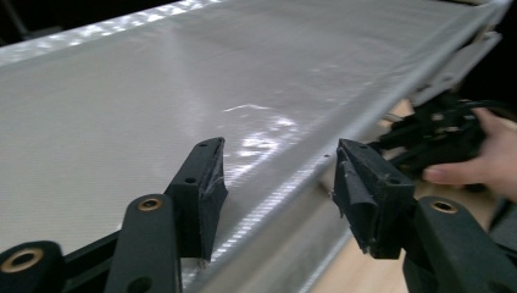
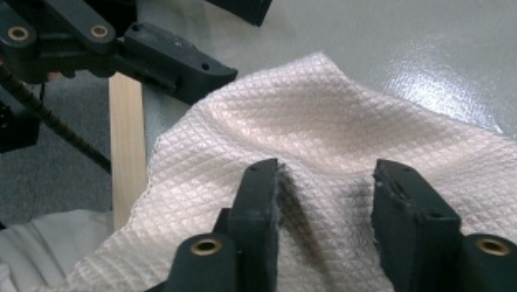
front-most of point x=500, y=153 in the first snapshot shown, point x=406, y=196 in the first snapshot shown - point x=406, y=196 in the first snapshot shown
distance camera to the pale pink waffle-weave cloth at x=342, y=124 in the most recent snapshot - 11.5cm
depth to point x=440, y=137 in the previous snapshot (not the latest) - 27.2cm
